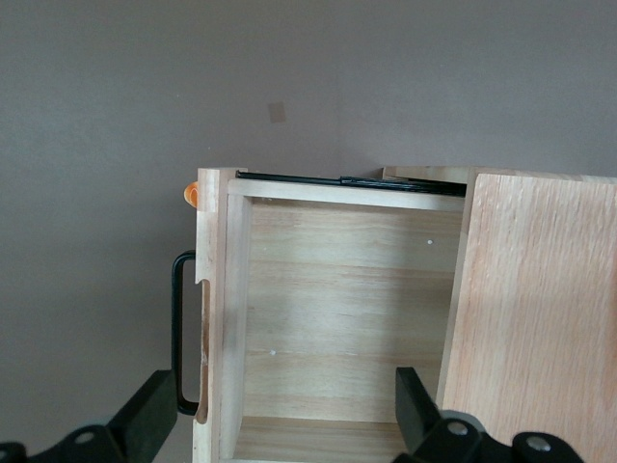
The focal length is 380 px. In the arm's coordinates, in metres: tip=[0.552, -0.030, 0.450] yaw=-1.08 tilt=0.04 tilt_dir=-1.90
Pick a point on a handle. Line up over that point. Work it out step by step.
Handle: at (187, 407)
Where the gripper would land: (292, 243)
Gap right in the picture ≈ -0.108 m
Gap up in the picture ≈ -0.154 m
Picture right, in the arm's axes = (cos(yaw), sin(yaw)) = (cos(-1.08), sin(-1.08)) = (0.471, -0.882)
Picture up, in the arm's axes = (-sin(yaw), cos(yaw)) = (0.882, 0.471)
Move = gap right · picture right + gap up · picture up = -0.108 · (0.471, -0.882) + (-0.154) · (0.882, 0.471) = (-0.187, 0.023) m
New position = tip + move = (0.552, -0.030) + (-0.187, 0.023) = (0.365, -0.007) m
Distance to move = √((-0.187)² + 0.023²) = 0.188 m
Lined up before moving (within 0.02 m)? 0.188 ≥ 0.02, so no
